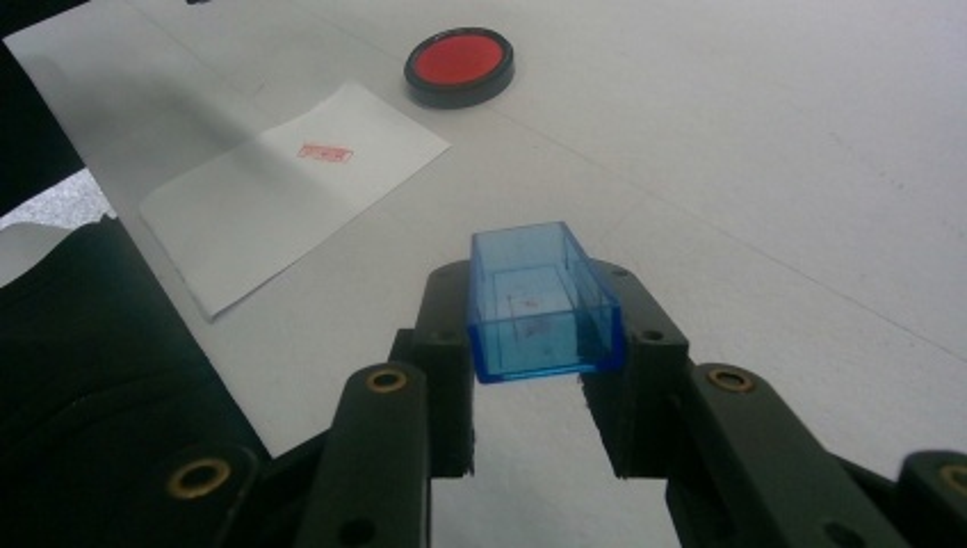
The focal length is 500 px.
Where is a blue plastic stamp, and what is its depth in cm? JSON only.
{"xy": [546, 329], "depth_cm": 8.1}
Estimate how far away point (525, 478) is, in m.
0.173
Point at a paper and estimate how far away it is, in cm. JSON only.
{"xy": [254, 208], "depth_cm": 27.3}
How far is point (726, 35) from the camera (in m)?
0.303
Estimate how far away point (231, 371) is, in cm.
21.5
